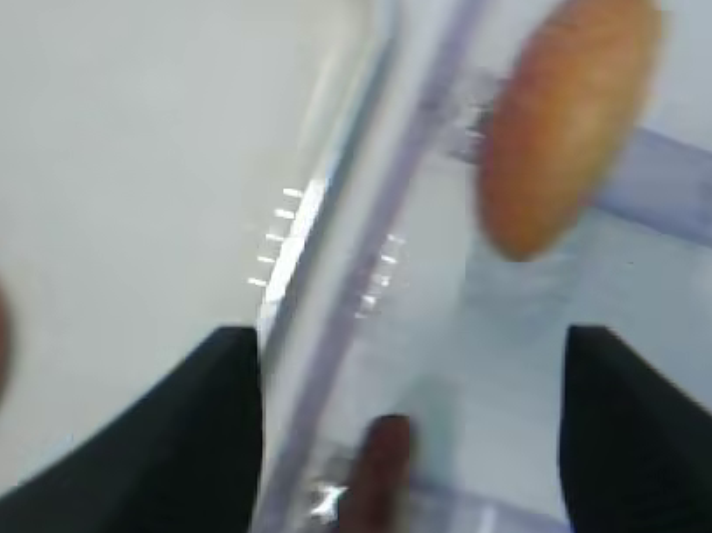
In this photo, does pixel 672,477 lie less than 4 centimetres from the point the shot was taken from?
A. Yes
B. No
B

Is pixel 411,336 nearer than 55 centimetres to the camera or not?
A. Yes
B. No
A

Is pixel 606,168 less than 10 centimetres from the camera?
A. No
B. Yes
A

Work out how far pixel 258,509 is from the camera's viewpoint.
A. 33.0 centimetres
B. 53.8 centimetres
A

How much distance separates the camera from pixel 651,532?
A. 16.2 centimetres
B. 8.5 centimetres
B

